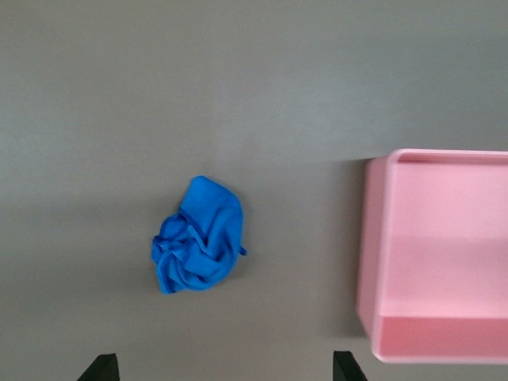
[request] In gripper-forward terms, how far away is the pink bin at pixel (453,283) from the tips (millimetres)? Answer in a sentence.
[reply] Along where the gripper points, the separation between its tips and the pink bin at pixel (453,283) is 319 millimetres.
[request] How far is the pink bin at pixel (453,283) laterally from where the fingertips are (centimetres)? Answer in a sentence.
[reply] The TCP must translate sideways to align with the pink bin at pixel (453,283), by 28.9 centimetres right.
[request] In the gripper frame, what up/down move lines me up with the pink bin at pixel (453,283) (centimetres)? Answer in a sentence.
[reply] The up/down offset of the pink bin at pixel (453,283) from the tool axis, in the end effector's frame, is 5.5 centimetres down.
